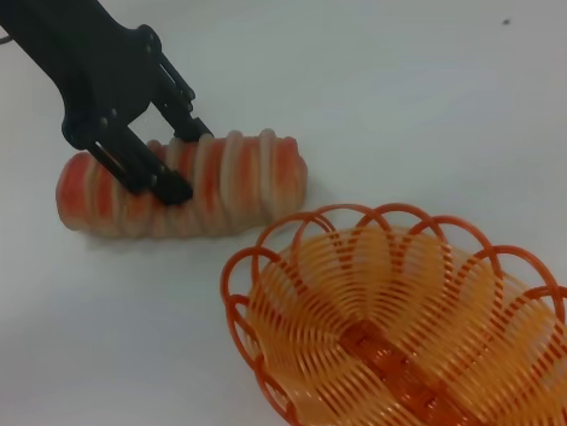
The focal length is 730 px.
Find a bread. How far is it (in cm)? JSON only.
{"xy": [239, 171], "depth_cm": 39.1}
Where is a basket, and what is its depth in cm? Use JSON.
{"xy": [425, 363], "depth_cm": 31.9}
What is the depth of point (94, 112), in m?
0.341
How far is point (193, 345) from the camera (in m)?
0.359
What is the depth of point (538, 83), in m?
0.461
